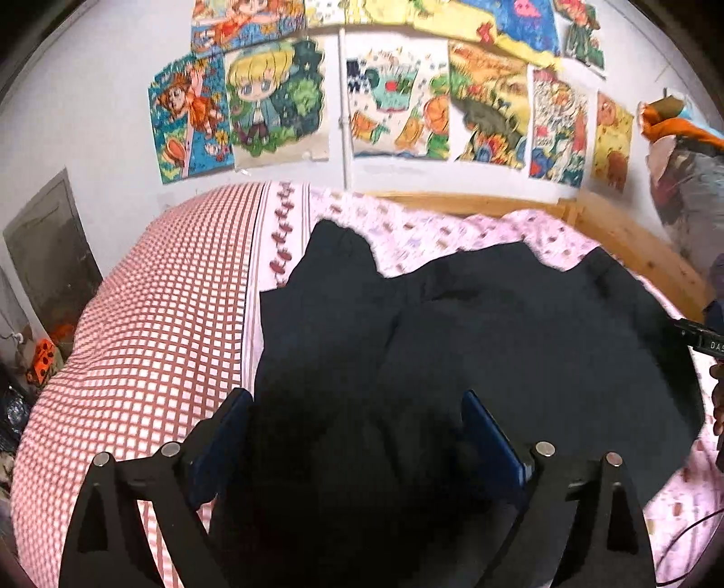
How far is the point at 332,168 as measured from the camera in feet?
2.14

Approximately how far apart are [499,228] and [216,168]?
702mm

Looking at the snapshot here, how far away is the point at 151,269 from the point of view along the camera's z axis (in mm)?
225

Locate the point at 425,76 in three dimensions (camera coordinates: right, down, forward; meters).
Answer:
(0.170, -0.601, 0.505)

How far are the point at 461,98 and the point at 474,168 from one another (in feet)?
0.70

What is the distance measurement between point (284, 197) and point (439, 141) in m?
0.50

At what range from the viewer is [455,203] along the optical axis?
26.31 inches

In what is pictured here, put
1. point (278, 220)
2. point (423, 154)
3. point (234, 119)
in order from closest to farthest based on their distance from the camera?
point (278, 220) < point (234, 119) < point (423, 154)

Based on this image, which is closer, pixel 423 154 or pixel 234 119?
pixel 234 119

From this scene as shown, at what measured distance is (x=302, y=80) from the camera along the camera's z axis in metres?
0.49

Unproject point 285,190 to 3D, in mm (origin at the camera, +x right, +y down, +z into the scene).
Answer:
(-112, -185, 387)

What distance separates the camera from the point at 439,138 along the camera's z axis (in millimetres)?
618

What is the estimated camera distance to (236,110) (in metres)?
0.51

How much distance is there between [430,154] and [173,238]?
655mm

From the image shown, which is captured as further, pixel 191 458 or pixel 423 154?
pixel 423 154

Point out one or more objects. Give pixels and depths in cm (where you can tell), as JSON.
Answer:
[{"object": "red-and-white checked quilt", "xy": [158, 316], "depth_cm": 19.3}, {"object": "pink dotted bedsheet", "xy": [444, 225], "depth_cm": 47.6}, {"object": "large dark garment", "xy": [497, 339]}]

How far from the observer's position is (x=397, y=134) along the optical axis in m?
0.61

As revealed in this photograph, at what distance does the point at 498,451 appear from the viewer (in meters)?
0.08
